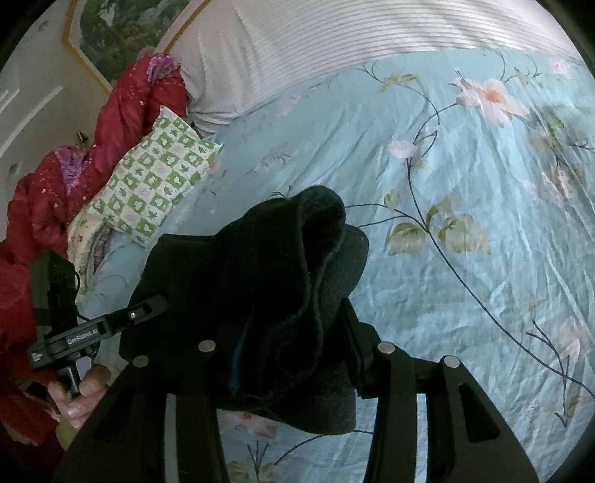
**Question:** Guess how far the point at x=463, y=94 is from the lens. Roughly is fine. Answer in a sentence.
**Answer:** It's 19 cm away.

**Question:** Guess how far the point at x=167, y=88 is from the lens. Roughly is fine. Answer in a sentence.
**Answer:** It's 44 cm away.

**Question:** Guess how far the green checked pillow @ x=153, y=178 is from the lens. Roughly is fine. Answer in a sentence.
**Answer:** It's 48 cm away.

**Question:** Guess how far the red quilt @ x=123, y=123 is from the lens. Roughly is fine. Answer in a sentence.
**Answer:** It's 41 cm away.

**Question:** Guess how far the pants @ x=268, y=297 is from the lens. Roughly is fine. Answer in a sentence.
**Answer:** It's 10 cm away.

**Question:** Guess how far the point at x=418, y=90 is from the lens. Roughly is fine. Answer in a sentence.
**Answer:** It's 23 cm away.

**Question:** what is distance of the point at x=276, y=175 to the camera
Roughly is fine. Tell me briefly.
**Answer:** About 33 cm from the camera.

**Question:** does the point at x=240, y=64 sit further than 96 cm away from the lens
**Answer:** nope

